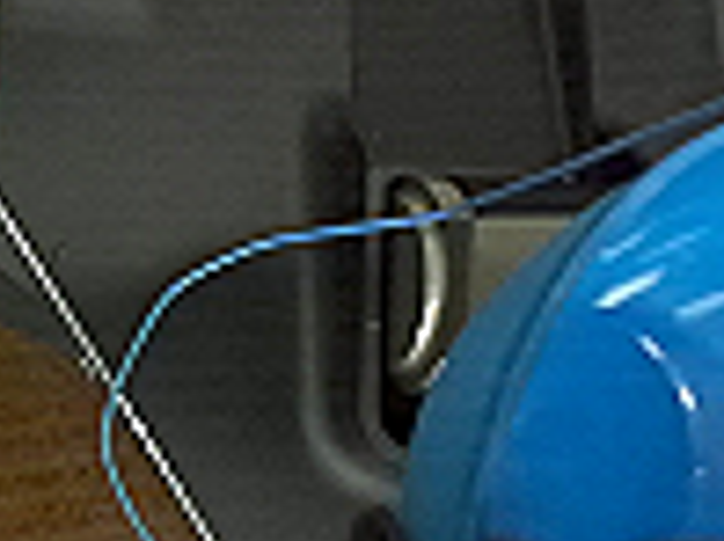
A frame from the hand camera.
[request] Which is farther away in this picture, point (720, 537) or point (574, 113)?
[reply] Point (574, 113) sits farther back.
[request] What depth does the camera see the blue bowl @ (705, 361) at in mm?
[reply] 205 millimeters or so.
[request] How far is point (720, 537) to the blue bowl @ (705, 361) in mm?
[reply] Roughly 48 millimeters.
